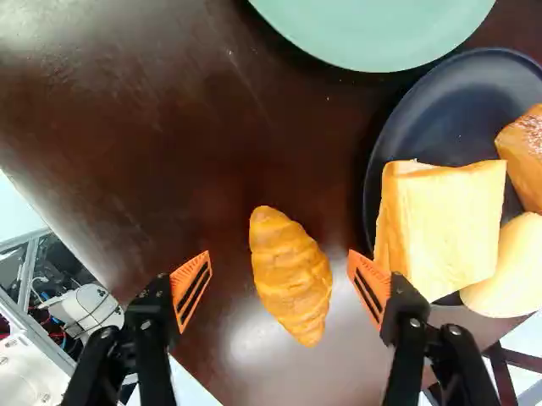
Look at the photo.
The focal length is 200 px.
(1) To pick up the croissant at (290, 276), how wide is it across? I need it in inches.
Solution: 2.6 in.
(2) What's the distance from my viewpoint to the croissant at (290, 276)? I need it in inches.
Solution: 6.2 in.
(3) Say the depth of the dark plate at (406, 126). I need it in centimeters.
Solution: 17.7 cm.
